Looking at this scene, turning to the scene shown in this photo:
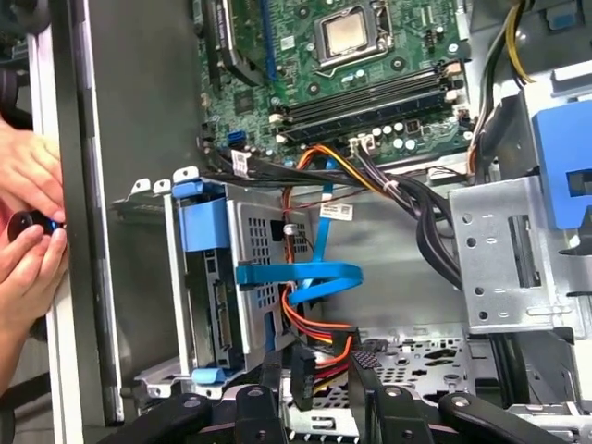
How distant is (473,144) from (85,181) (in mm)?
272

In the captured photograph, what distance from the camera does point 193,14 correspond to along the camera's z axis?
1.284 ft

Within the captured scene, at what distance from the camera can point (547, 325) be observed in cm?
14.3

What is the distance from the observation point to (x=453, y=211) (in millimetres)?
156

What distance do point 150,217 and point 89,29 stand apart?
5.24 inches

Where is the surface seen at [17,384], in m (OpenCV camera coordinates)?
(-0.555, 0.314, 0.726)

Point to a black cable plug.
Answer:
(303,368)

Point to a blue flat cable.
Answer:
[305,276]

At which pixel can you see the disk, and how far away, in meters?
(217,319), 0.211 meters

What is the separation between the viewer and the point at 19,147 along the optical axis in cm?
46.4

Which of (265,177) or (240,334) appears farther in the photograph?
(265,177)

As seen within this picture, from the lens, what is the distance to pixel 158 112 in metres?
0.310

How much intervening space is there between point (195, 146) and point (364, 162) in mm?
176

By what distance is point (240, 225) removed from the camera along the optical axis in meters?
0.223

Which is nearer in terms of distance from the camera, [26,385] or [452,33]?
[452,33]

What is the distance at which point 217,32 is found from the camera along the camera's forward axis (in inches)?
11.68

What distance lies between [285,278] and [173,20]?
313 mm

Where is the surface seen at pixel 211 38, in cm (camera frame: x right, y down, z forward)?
(-8.5, -19.3, 37.2)

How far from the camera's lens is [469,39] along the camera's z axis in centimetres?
29.9

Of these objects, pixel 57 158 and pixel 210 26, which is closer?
pixel 210 26
